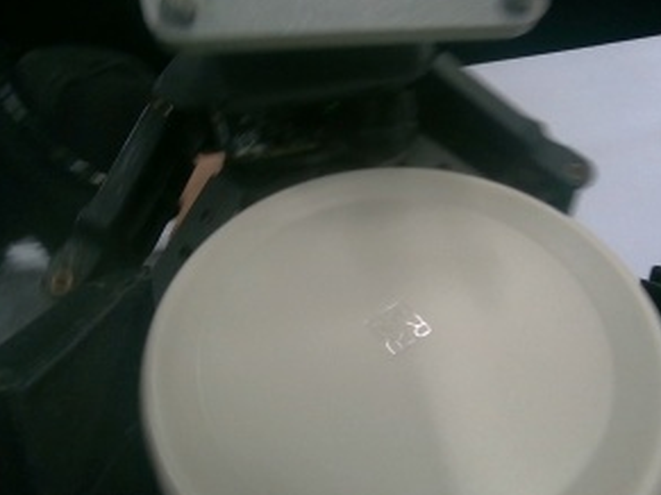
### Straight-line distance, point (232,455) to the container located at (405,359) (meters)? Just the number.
0.027

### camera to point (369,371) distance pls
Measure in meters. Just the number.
0.070

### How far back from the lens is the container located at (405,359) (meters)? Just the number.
0.071

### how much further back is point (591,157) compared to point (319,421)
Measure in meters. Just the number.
0.286

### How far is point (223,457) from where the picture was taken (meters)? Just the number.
0.063

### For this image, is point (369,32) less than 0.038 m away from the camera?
No.

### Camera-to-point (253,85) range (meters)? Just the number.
0.095

